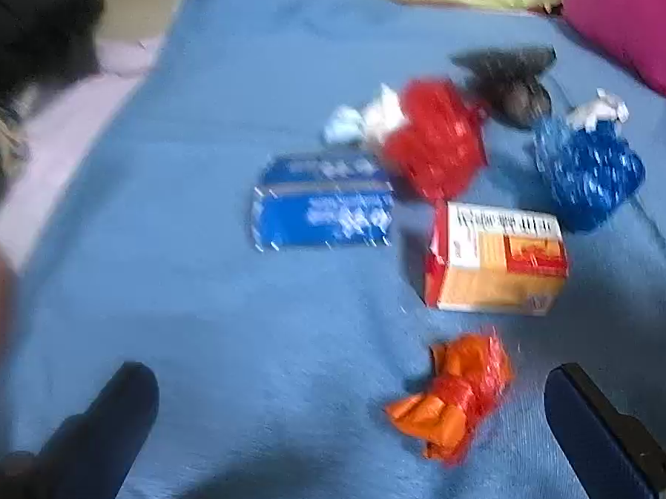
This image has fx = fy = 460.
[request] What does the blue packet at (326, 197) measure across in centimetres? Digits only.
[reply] 8.8
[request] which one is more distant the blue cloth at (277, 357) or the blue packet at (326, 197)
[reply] blue packet
